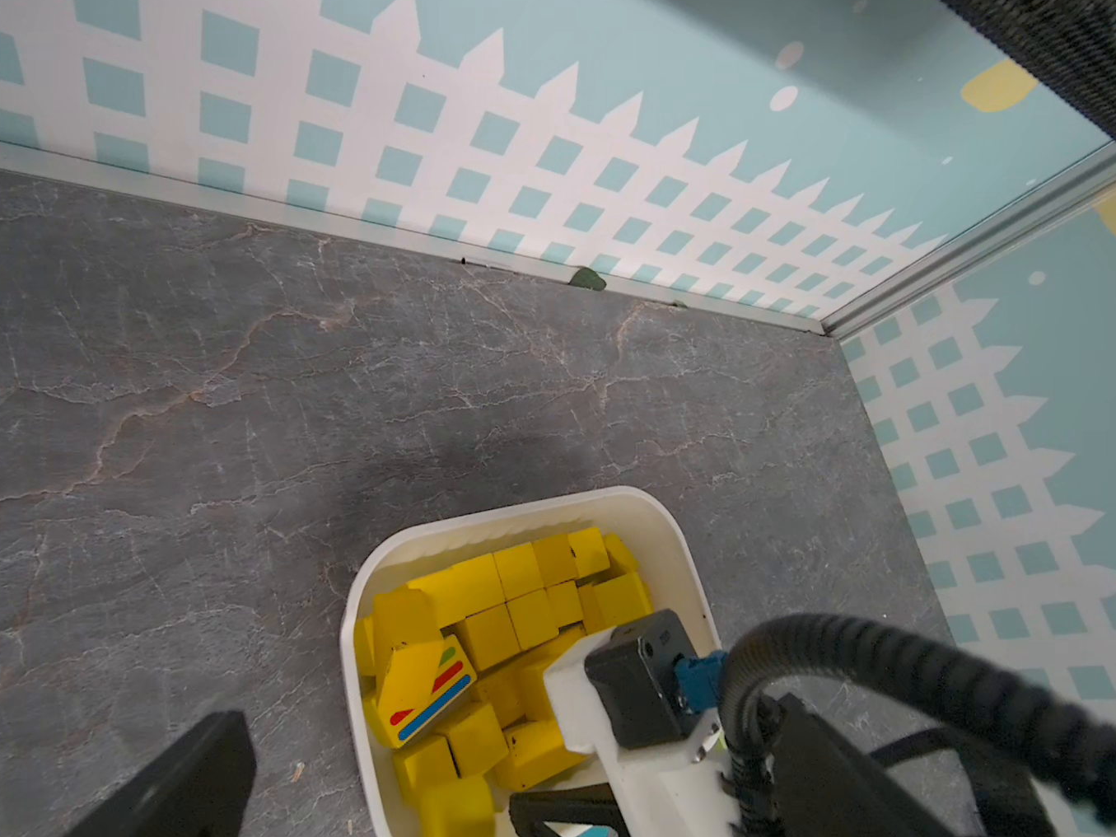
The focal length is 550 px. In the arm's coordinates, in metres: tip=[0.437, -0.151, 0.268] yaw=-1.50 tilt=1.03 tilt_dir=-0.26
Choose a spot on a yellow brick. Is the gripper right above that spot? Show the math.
Yellow brick: pixel (455, 807)
Where the gripper would land: (280, 743)
Gap right in the image ≈ 0.083 m
Gap up in the image ≈ -0.028 m
Image right, in the arm's axes = (cos(yaw), sin(yaw)) = (cos(-1.50), sin(-1.50)) = (0.071, -0.997)
Image up, in the arm's axes = (-sin(yaw), cos(yaw)) = (0.997, 0.071)
Move = gap right · image right + gap up · image up = 0.083 · (0.071, -0.997) + (-0.028) · (0.997, 0.071) = (-0.022, -0.085) m
Target = tip + move = (0.437, -0.151) + (-0.022, -0.085) = (0.415, -0.236) m
Distance to move = √((-0.022)² + (-0.085)²) = 0.088 m
Lined up (within 0.02 m)? 0.088 ≥ 0.02, so no
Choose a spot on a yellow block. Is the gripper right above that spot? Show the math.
Yellow block: pixel (471, 731)
Where the gripper would land: (280, 743)
Gap right in the image ≈ 0.096 m
Gap up in the image ≈ 0.005 m
Image right, in the arm's axes = (cos(yaw), sin(yaw)) = (cos(-1.50), sin(-1.50)) = (0.071, -0.997)
Image up, in the arm's axes = (-sin(yaw), cos(yaw)) = (0.997, 0.071)
Move = gap right · image right + gap up · image up = 0.096 · (0.071, -0.997) + 0.005 · (0.997, 0.071) = (0.012, -0.095) m
Target = tip + move = (0.437, -0.151) + (0.012, -0.095) = (0.449, -0.246) m
Distance to move = √(0.012² + (-0.095)²) = 0.096 m
Lined up (within 0.02 m)? 0.096 ≥ 0.02, so no
